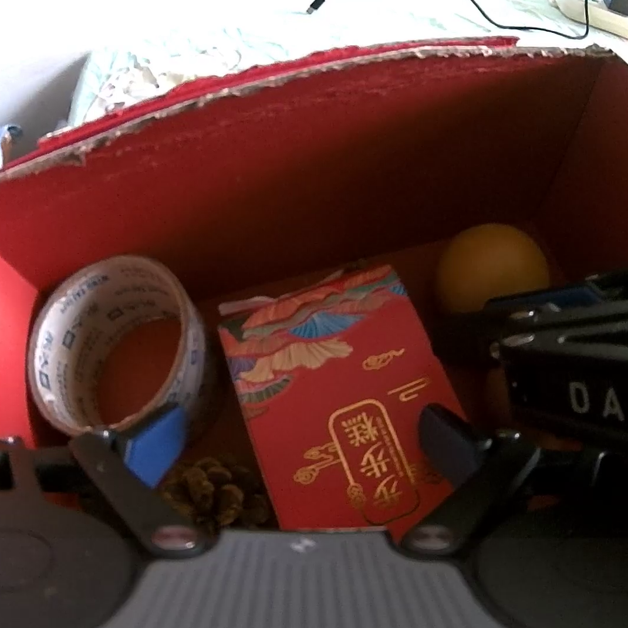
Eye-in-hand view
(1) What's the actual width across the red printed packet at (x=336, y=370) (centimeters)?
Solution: About 8.0 cm
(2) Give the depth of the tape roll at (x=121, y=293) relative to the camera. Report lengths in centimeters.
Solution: About 20.7 cm
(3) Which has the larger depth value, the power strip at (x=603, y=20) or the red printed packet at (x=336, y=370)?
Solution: The power strip
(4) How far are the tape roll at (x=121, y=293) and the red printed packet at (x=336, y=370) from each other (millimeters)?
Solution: About 116 mm
